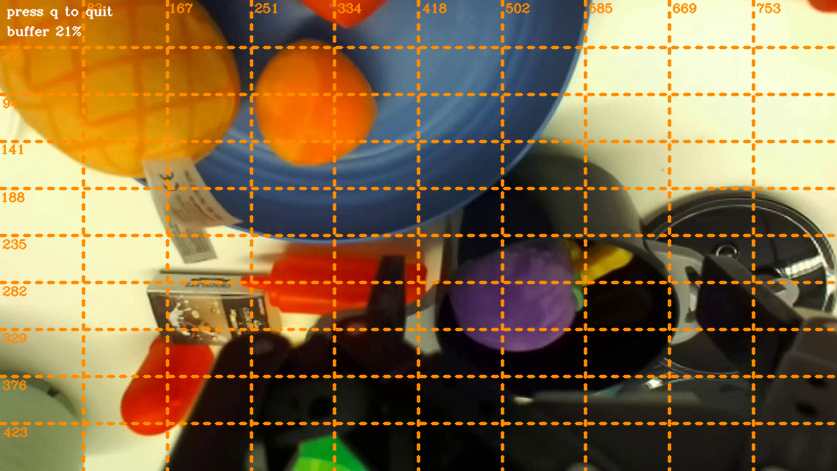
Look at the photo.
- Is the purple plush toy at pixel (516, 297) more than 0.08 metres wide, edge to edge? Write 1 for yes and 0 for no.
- 0
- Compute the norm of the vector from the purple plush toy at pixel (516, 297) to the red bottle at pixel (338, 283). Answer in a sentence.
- A straight line from the purple plush toy at pixel (516, 297) to the red bottle at pixel (338, 283) would be 0.122 metres long.
